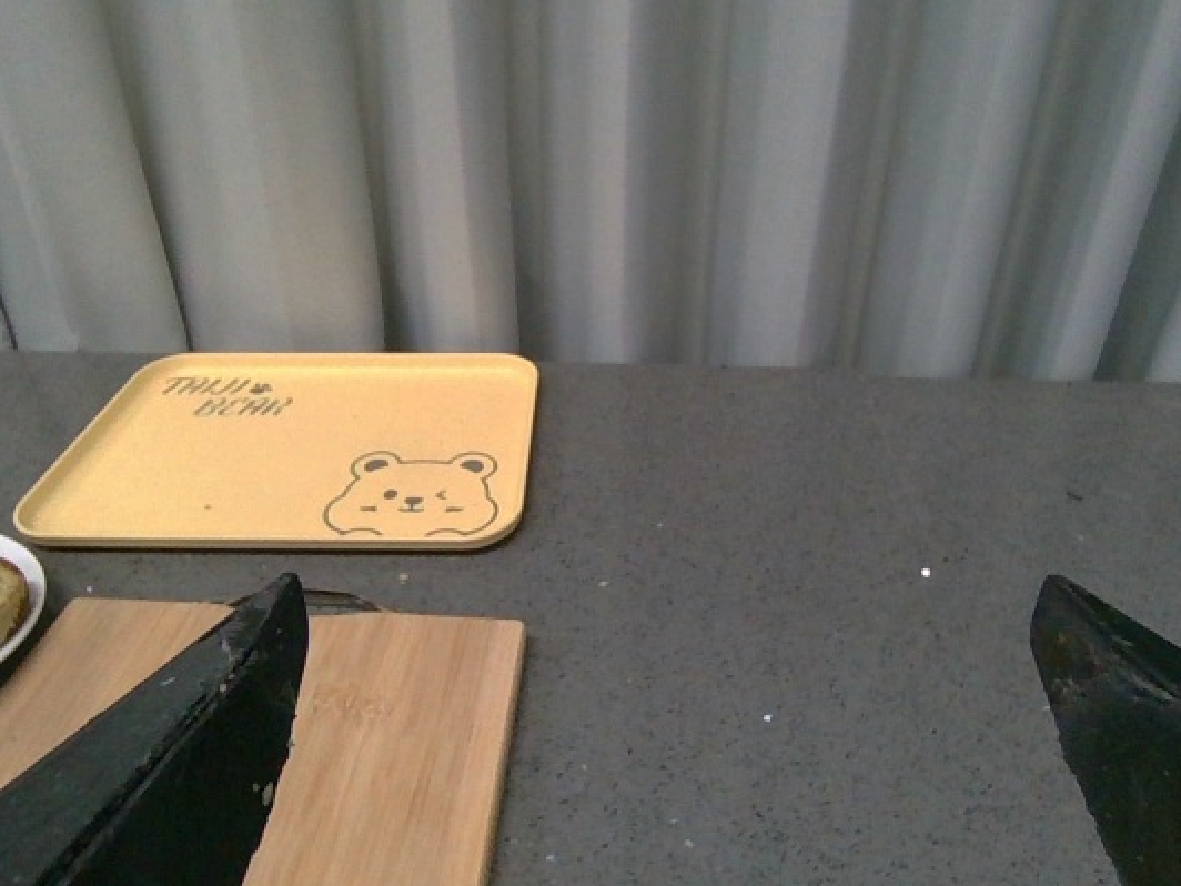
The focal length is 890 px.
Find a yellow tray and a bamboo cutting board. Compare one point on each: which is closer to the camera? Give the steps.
Yellow tray: pixel (218, 449), depth: about 62.2 cm
Bamboo cutting board: pixel (382, 820), depth: about 35.2 cm
Comparison: 35.2 < 62.2
Answer: bamboo cutting board
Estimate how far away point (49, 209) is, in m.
0.661
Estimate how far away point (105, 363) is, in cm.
74.2
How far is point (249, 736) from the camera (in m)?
0.084
